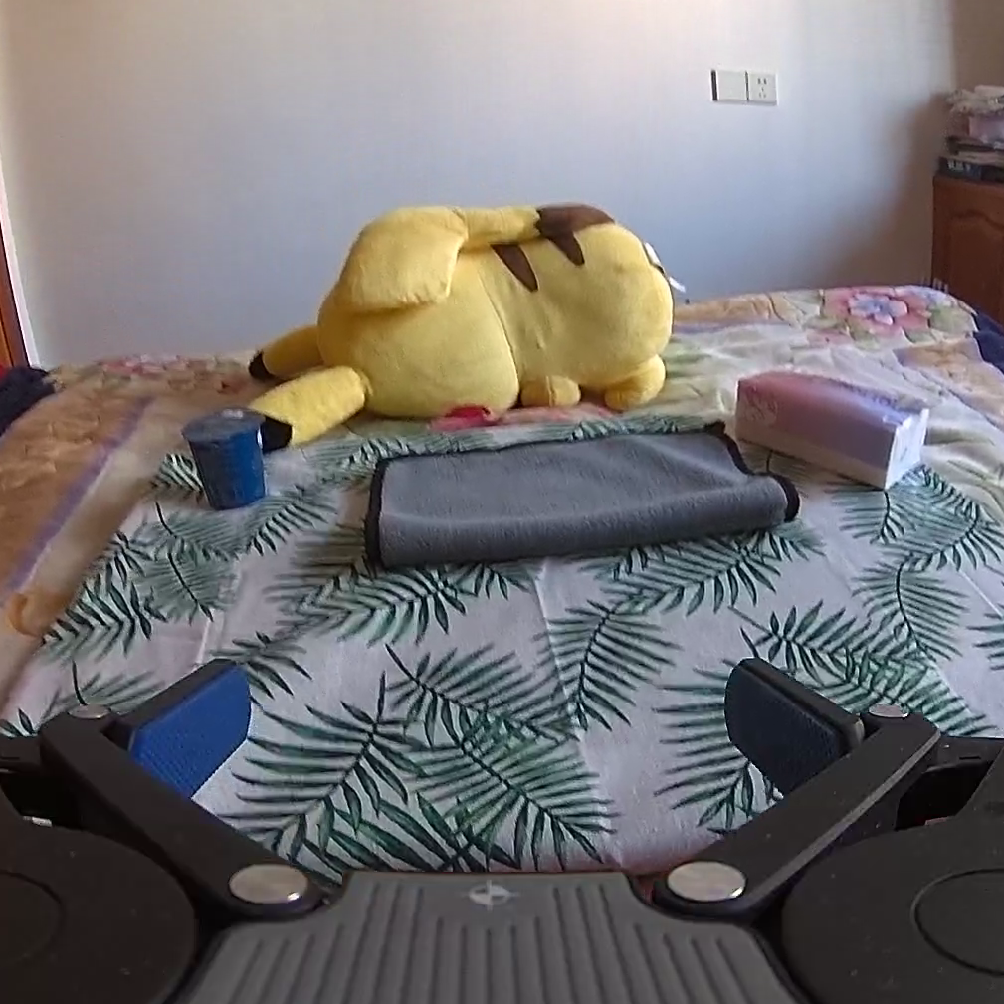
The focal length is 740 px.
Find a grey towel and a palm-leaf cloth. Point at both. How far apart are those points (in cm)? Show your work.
Grey towel: at (566, 498), depth ≈ 52.7 cm
Palm-leaf cloth: at (487, 662), depth ≈ 38.4 cm
Offset in the image plane ≈ 10.2 cm
Depth offset = 52.7 − 38.4 = 14.3 cm
Total distance = √(offset in the image plane² + depth offset²) = √(10.2² + 14.3²) = 17.6 cm
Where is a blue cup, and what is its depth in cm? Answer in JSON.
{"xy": [228, 458], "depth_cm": 54.4}
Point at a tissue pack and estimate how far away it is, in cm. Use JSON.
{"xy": [835, 428], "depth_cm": 54.8}
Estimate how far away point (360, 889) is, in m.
0.060
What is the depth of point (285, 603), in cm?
44.4
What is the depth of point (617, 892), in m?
0.059
